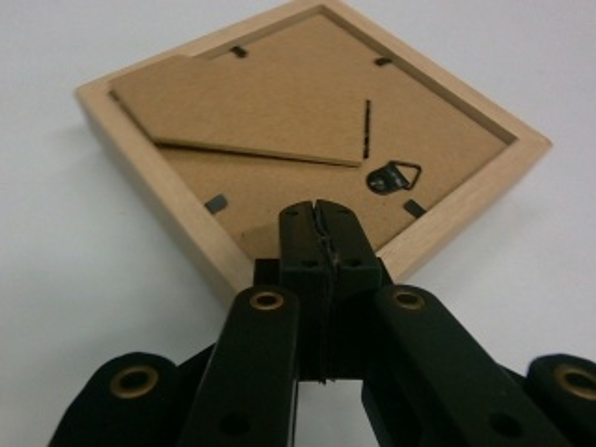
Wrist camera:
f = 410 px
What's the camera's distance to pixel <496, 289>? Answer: I'd estimate 5.7 inches.
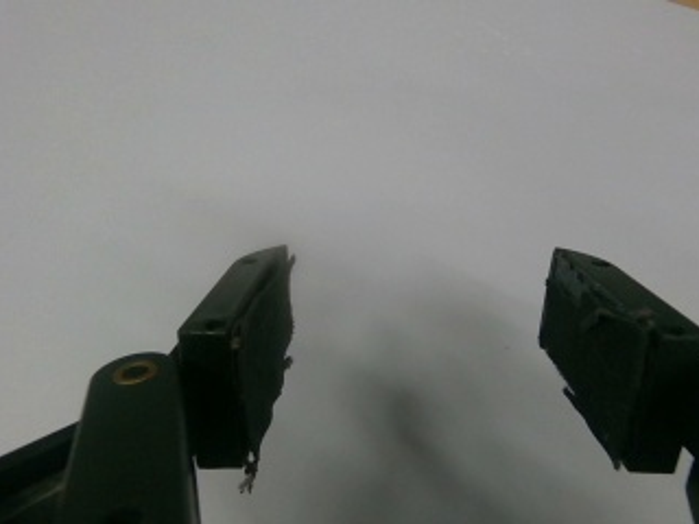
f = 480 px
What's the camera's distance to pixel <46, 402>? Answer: I'd estimate 5.3 inches.
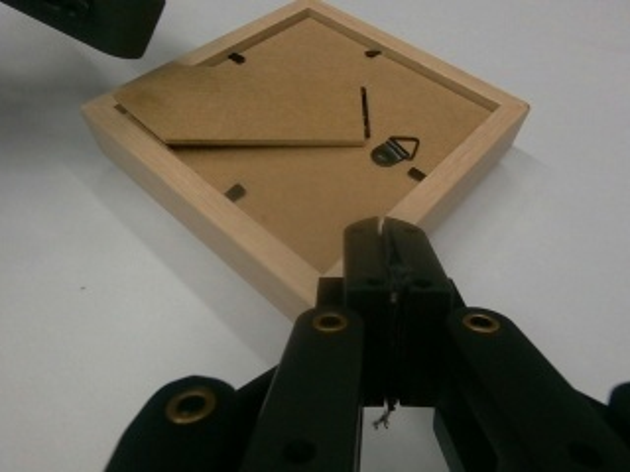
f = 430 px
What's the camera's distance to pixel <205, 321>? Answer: I'd estimate 5.6 inches.
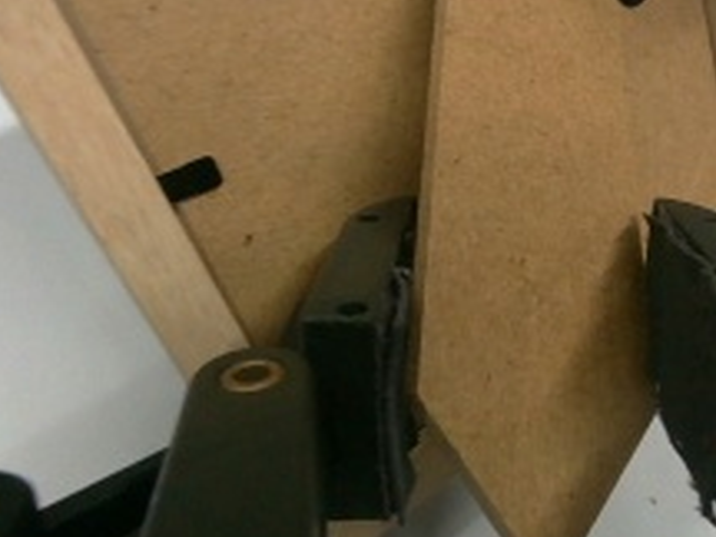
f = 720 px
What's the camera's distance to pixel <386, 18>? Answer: I'd estimate 4.2 inches.
